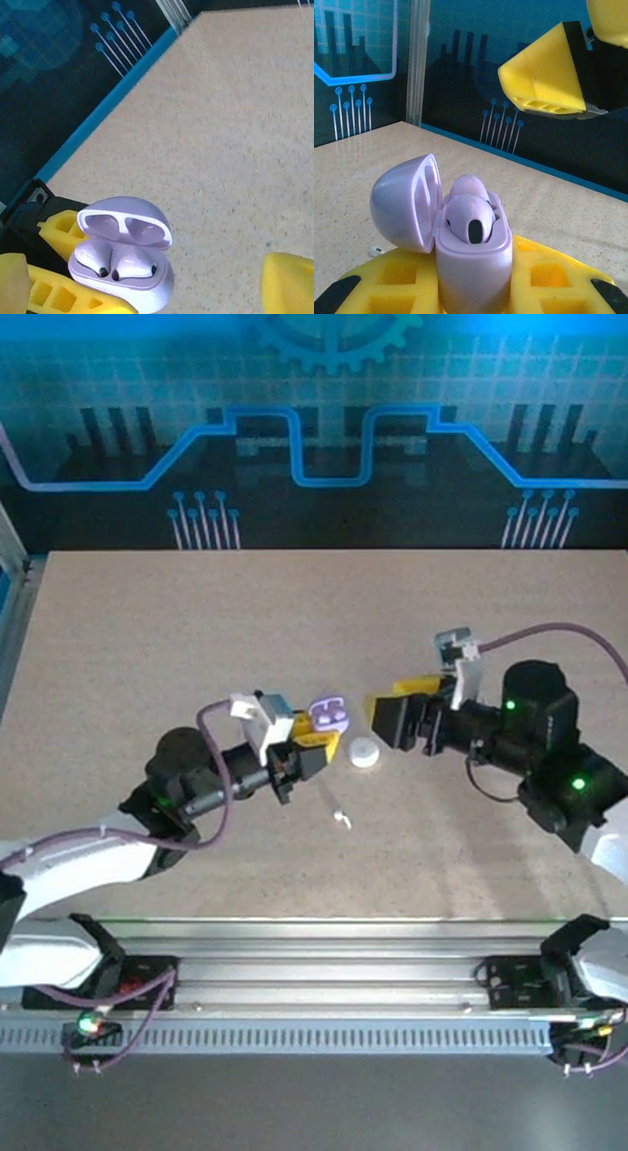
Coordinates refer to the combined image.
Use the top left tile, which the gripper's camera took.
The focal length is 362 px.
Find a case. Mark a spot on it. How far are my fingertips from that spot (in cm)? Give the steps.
Where the fingertips would meet: pixel (143, 271), depth ≈ 9.3 cm
Case: pixel (151, 285), depth ≈ 14.7 cm
Forward = object depth - fingertip depth = 14.7 - 9.3 = 5.4 cm
Right of the fingertips ≈ 0.4 cm
Down from the fingertips ≈ 2.6 cm
Distance = √(forward² + right² + down²) = √(5.4² + 0.4² + 2.6²) = 6.0 cm
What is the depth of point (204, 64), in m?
0.70
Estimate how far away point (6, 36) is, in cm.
70.6
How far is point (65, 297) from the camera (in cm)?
16.4
